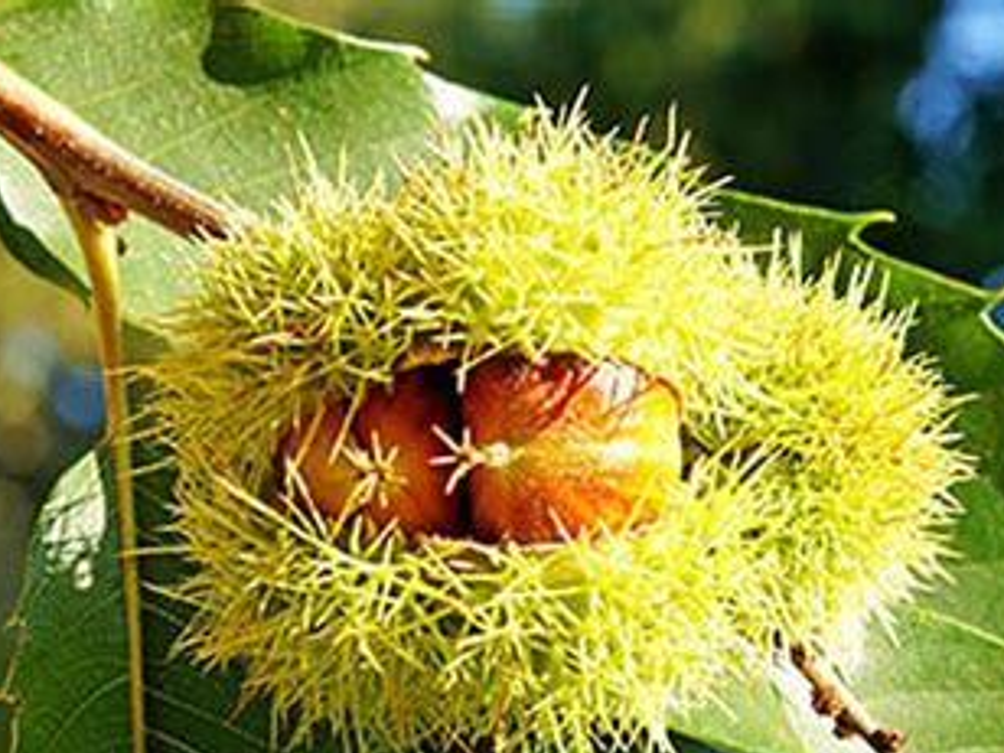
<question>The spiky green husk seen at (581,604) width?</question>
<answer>8.2 centimetres</answer>
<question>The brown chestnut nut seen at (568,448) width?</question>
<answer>2.3 centimetres</answer>
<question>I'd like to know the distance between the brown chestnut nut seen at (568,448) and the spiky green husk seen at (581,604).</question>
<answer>1.7 centimetres</answer>
